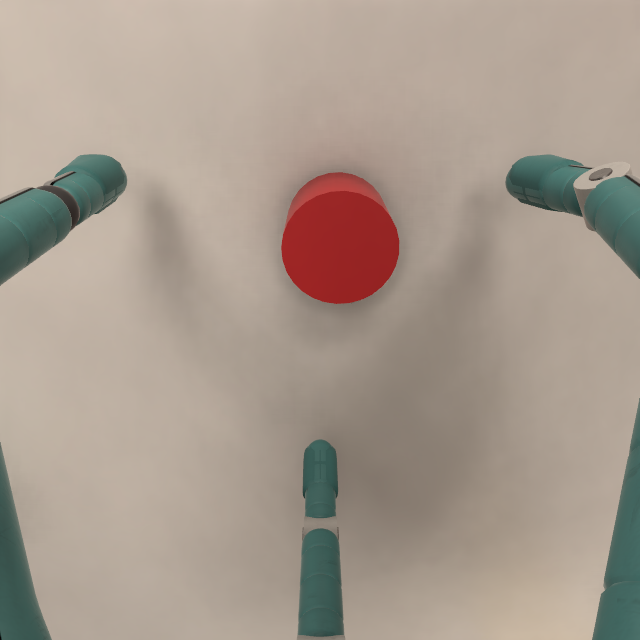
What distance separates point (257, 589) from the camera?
32.7 cm

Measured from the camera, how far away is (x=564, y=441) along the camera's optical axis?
26.4cm

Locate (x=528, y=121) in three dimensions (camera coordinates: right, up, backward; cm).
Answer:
(8.3, 7.9, -18.6)

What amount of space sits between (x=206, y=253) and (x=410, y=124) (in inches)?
4.04

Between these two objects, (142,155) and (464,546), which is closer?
(142,155)

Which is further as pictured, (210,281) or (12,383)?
(12,383)

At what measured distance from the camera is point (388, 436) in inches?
10.31

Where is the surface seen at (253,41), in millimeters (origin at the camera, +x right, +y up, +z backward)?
(-25, 103, -173)

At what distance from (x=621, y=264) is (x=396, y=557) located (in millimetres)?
224

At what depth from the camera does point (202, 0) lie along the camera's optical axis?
0.549ft

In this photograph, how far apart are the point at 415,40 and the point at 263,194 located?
0.269ft

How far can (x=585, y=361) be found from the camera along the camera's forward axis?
0.784 feet

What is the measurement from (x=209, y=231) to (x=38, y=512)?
0.22 metres

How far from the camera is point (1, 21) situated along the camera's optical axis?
0.17 m

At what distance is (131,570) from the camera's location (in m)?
0.32

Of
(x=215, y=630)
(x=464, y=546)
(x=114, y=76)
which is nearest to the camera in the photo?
(x=114, y=76)

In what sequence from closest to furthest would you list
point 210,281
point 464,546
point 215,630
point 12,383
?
1. point 210,281
2. point 12,383
3. point 464,546
4. point 215,630

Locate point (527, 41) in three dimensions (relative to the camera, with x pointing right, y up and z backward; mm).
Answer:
(77, 103, -173)

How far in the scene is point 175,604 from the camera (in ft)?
1.10

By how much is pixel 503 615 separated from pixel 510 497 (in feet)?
0.40

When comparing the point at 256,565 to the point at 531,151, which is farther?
the point at 256,565

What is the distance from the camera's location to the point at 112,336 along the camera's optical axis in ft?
0.76

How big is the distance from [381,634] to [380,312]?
0.892 ft
